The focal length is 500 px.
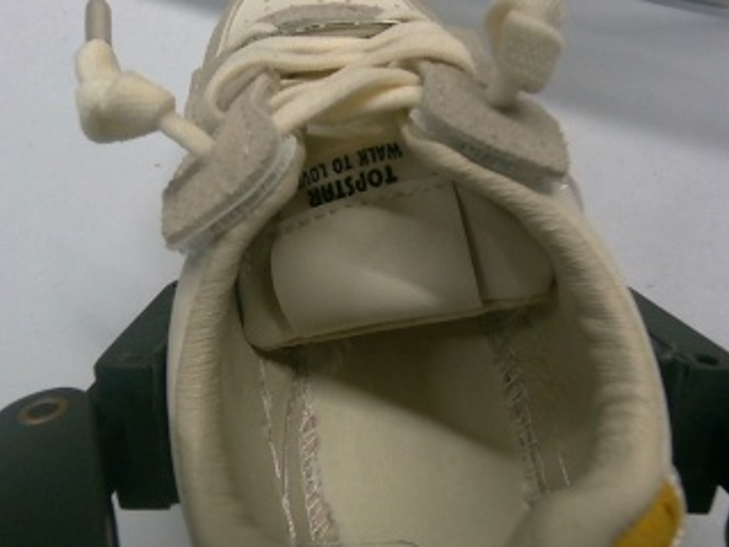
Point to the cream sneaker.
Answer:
[413, 377]

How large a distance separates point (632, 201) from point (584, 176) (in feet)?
0.04

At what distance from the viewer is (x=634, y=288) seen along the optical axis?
121mm

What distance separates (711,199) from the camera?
0.13m

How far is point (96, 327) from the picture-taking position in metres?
0.12

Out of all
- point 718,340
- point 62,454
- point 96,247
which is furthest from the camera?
point 96,247

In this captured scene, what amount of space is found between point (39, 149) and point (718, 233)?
19.5 centimetres

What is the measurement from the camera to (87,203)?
141mm

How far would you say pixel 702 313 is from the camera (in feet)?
0.39

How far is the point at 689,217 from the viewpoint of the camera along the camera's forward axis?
128mm

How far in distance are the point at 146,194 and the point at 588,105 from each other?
131mm

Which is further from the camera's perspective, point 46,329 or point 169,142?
point 169,142

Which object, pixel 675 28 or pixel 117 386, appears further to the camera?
pixel 675 28

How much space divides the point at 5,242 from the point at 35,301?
0.078 ft

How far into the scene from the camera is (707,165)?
135 millimetres

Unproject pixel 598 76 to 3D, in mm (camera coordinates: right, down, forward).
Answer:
(70, -59, 151)

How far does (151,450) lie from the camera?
6.5 cm

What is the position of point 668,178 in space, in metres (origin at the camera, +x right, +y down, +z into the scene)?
(0.081, -0.025, 0.134)
